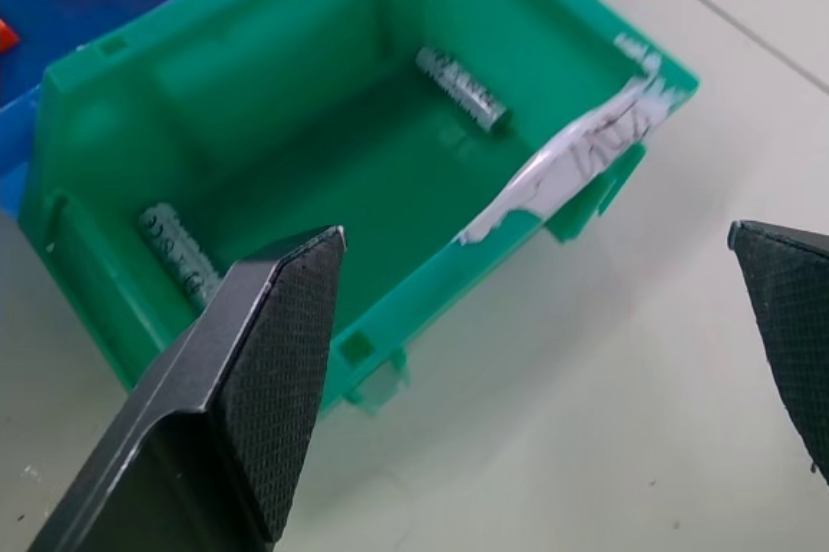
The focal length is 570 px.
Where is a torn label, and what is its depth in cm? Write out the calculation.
Position in the image: (590, 149)
Opposite edges: (547, 143), (584, 187)
Apparent size = sqrt((584 - 547)^2 + (187 - 143)^2) = 57 px
Actual size: about 1.8 cm
Depth = focal length * actual size / apparent size = 570 * 1.8 / 57 = 18.0 cm
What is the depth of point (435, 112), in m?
0.246
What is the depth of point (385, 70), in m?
0.251
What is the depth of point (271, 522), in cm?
6.4
